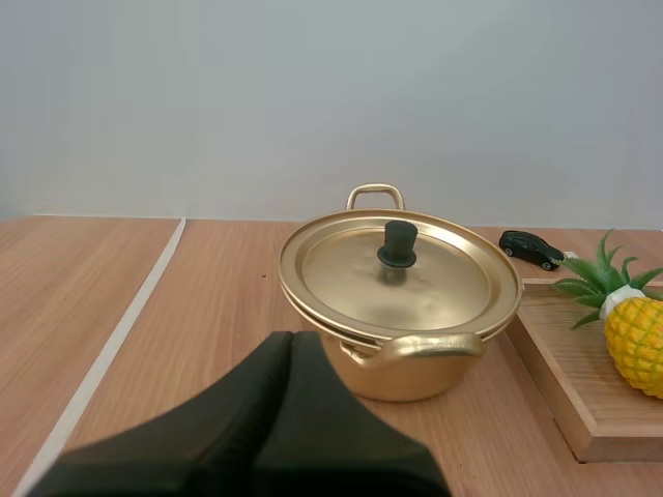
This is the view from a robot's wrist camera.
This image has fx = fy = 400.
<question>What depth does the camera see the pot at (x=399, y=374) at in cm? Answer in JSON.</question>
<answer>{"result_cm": 24.4}</answer>
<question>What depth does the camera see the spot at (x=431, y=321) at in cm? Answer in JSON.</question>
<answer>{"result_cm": 23.9}</answer>
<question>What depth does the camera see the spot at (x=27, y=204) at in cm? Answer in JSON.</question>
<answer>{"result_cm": 47.6}</answer>
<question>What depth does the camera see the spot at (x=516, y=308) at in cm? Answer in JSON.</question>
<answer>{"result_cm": 24.8}</answer>
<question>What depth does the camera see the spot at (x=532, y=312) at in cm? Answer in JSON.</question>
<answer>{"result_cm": 35.2}</answer>
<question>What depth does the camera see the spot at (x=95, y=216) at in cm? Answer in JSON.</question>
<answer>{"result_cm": 48.7}</answer>
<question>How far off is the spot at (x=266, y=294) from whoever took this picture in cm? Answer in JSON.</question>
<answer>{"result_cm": 37.0}</answer>
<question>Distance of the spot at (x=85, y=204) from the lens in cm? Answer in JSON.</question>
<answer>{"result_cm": 47.9}</answer>
